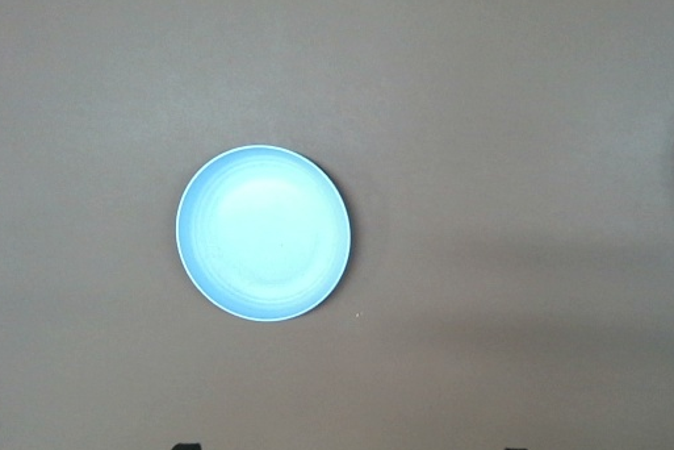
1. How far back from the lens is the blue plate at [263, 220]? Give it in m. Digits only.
0.589
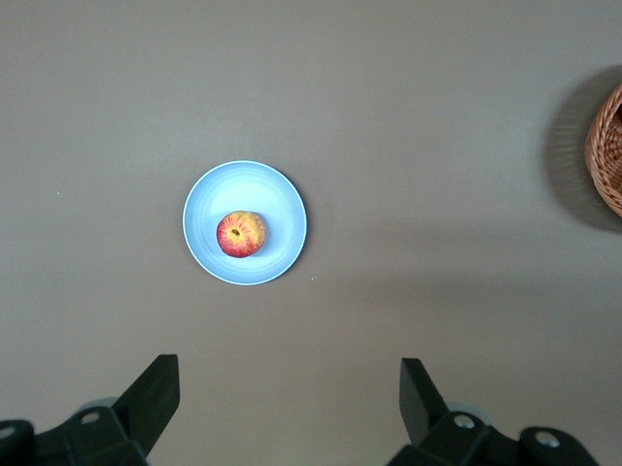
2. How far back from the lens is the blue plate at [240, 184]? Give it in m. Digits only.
0.608
